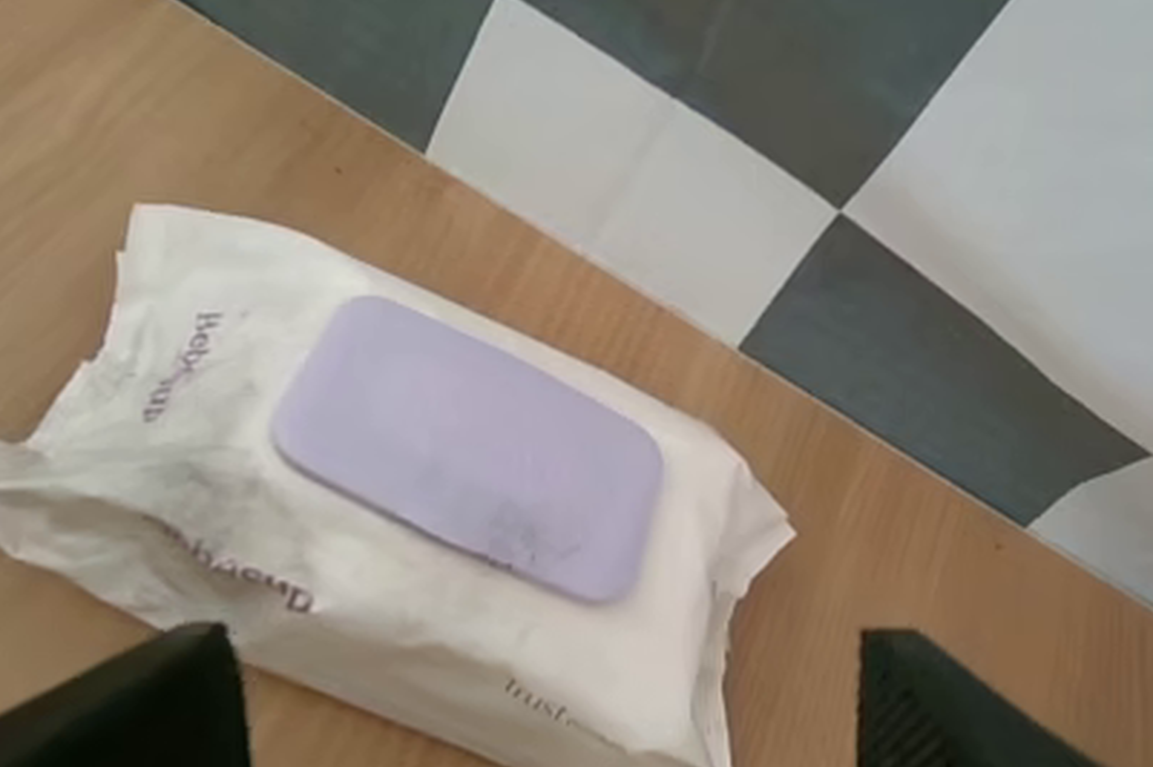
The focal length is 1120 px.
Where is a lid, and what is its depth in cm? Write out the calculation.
Location: (470, 443)
Opposite edges: (305, 363), (647, 534)
Size in pixels = sqrt((647 - 305)^2 + (534 - 363)^2) = 382 px
Real size: about 11.0 cm
Depth = focal length * real size / size in pixels = 1120 * 11.0 / 382 = 32.3 cm
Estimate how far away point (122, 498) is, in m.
0.287
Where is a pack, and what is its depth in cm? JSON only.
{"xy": [185, 532], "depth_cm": 29.0}
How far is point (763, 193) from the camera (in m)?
0.446
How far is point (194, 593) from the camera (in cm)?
31.4
